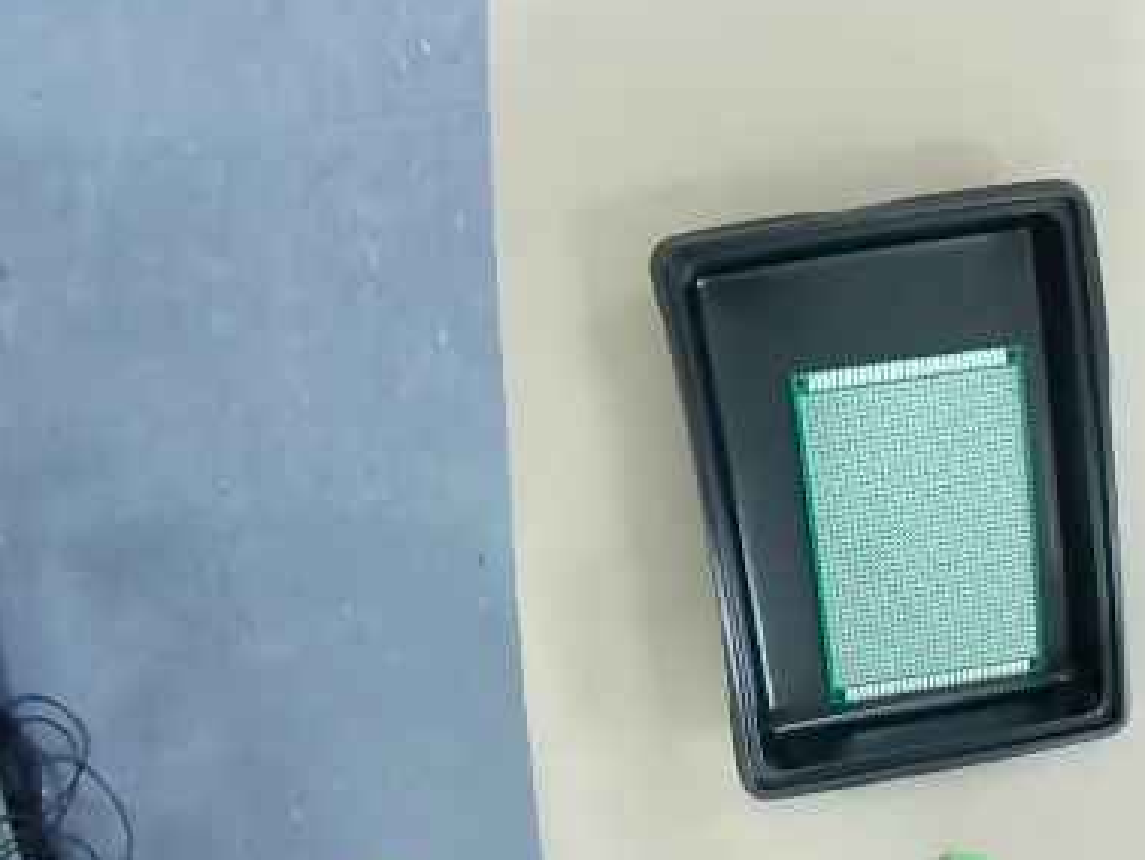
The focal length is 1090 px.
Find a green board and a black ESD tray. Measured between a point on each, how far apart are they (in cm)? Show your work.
Green board: at (919, 479), depth: about 36.7 cm
Black ESD tray: at (979, 267), depth: about 34.3 cm
Offset in the image plane: about 7.1 cm
Depth offset = 36.7 - 34.3 = 2.4 cm
Total distance = sqrt(offset in the image plane^2 + depth offset^2) = sqrt(7.1^2 + 2.4^2) = 7.5 cm
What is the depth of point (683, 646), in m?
0.388
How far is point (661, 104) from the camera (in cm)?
33.4
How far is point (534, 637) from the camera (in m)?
0.387
